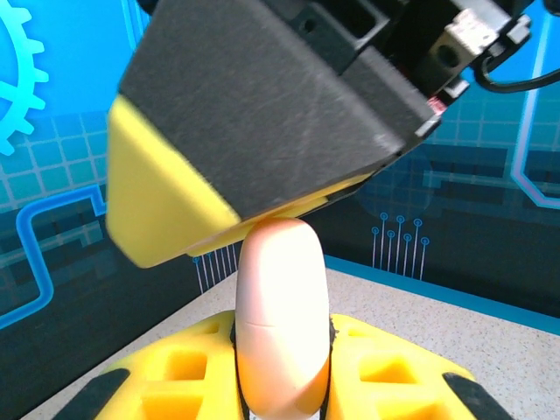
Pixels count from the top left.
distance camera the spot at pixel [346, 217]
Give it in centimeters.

81.8 cm, roughly.

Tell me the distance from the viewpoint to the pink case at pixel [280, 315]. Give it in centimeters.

6.4 cm.

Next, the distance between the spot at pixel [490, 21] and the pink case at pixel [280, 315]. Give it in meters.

Straight line: 0.075 m.

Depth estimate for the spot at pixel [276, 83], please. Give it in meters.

The spot at pixel [276, 83] sits about 0.064 m away.

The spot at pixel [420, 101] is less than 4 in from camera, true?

Yes

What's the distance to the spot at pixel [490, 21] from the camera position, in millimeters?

71 mm or so.

